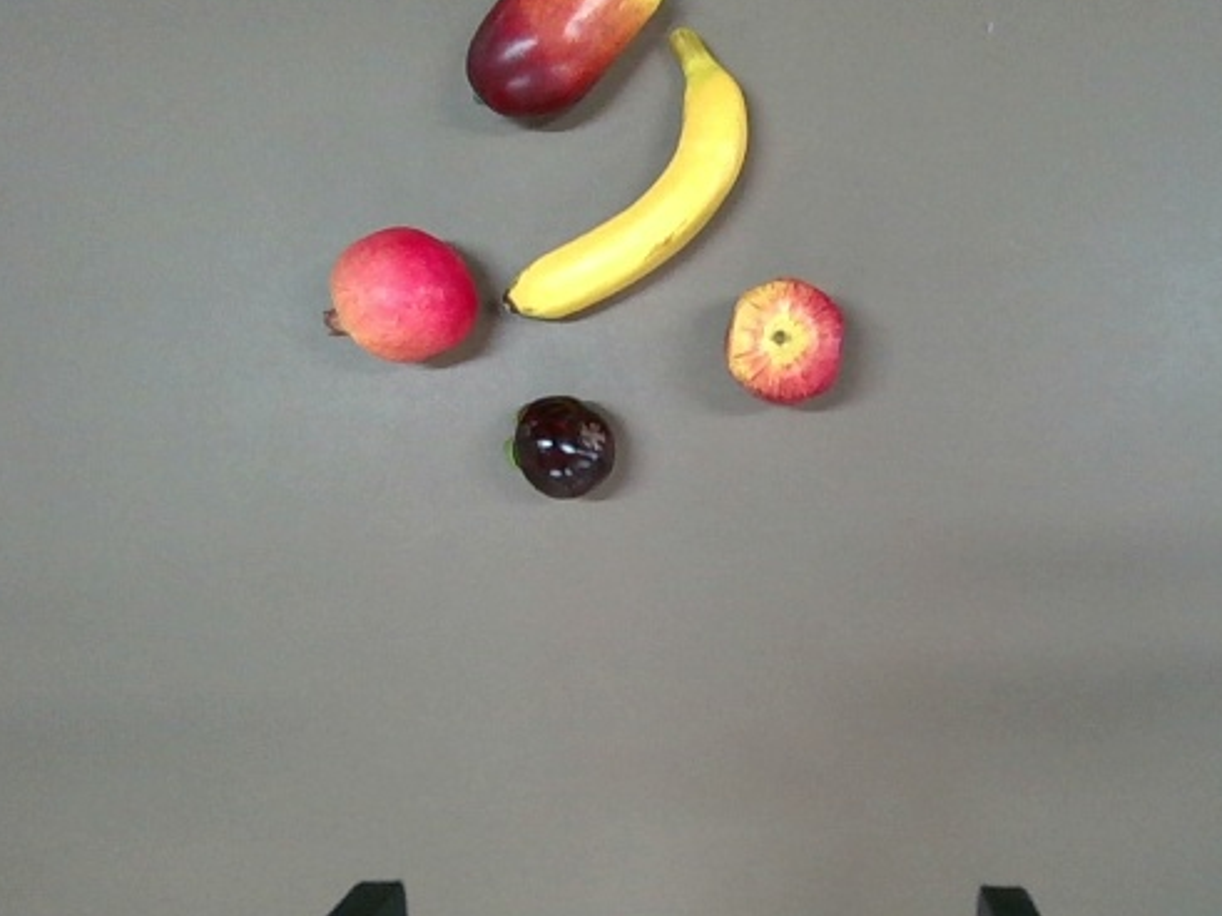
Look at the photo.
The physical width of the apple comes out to 65 millimetres.
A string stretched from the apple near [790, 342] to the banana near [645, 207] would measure 116 millimetres.
